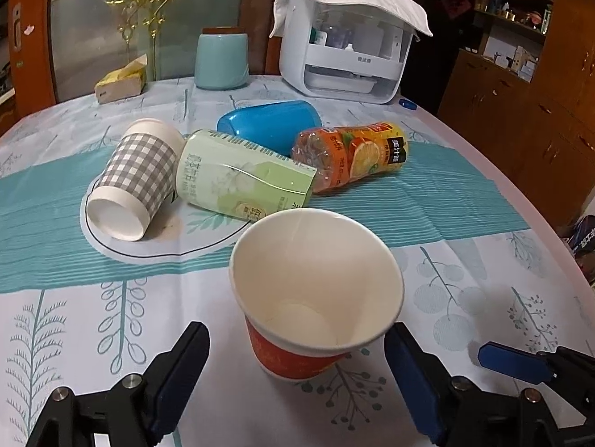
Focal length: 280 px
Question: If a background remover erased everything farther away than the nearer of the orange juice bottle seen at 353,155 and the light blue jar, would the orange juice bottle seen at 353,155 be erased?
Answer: No.

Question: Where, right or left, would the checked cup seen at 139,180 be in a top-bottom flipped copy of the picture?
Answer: Left.

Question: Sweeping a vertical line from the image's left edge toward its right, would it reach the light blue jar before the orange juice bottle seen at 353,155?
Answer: Yes.

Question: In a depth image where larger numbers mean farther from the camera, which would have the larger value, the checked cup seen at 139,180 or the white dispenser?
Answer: The white dispenser.

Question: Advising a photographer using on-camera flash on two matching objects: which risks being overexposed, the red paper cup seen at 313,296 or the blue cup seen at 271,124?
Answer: The red paper cup.

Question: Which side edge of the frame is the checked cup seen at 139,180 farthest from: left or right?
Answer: Right.

